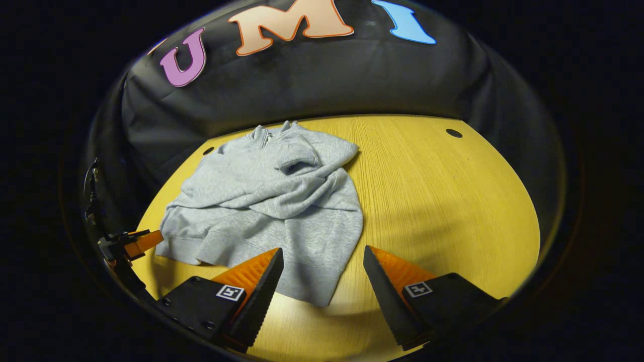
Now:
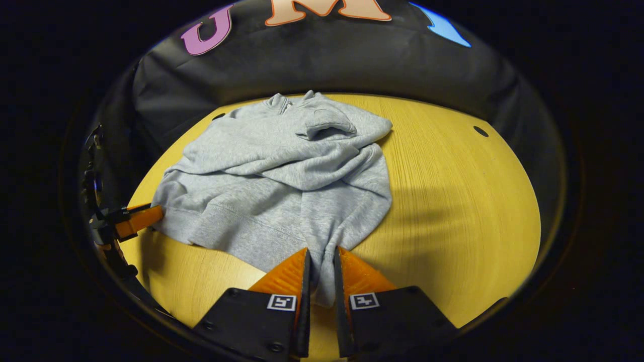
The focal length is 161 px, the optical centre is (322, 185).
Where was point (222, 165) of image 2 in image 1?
[216, 200]
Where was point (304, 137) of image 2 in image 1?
[281, 171]
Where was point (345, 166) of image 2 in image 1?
[312, 195]
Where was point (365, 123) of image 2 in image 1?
[331, 151]
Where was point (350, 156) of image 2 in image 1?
[317, 185]
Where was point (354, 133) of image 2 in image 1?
[319, 164]
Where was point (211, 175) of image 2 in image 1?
[208, 209]
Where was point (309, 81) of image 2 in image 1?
[286, 110]
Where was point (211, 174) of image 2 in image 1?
[208, 207]
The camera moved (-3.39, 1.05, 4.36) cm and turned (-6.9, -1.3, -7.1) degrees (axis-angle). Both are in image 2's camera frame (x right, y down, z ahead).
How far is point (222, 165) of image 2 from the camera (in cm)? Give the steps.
Same point in image 1: (216, 200)
Lens distortion: too large to triangulate
Estimated depth ≈ 20.1 cm
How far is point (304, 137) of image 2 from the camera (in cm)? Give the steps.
Same point in image 1: (281, 171)
Lens distortion: too large to triangulate
Estimated depth ≈ 21.4 cm
